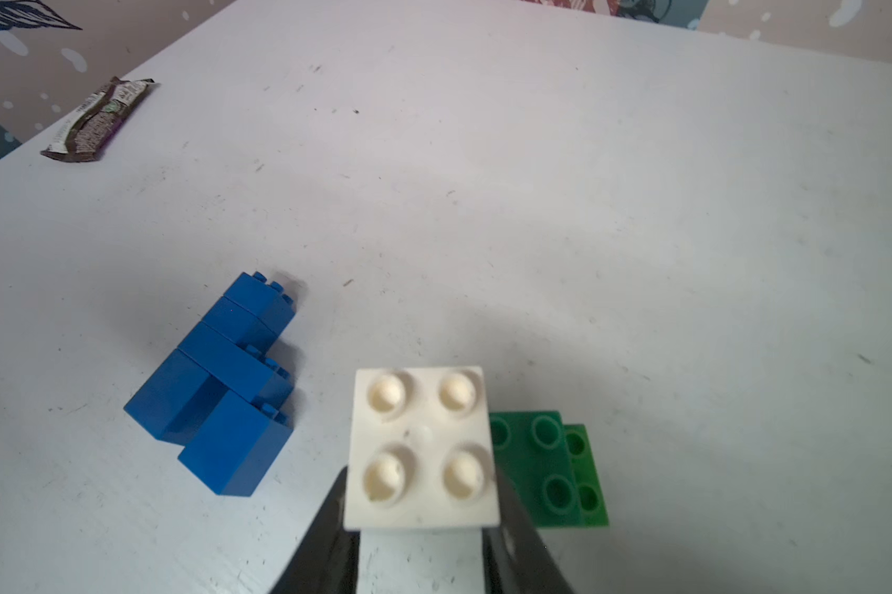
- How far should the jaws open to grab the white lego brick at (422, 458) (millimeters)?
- 31 mm
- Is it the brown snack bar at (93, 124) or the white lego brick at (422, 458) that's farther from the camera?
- The brown snack bar is the more distant one.
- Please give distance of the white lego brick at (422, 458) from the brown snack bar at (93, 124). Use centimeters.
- Close to 48.9 cm.
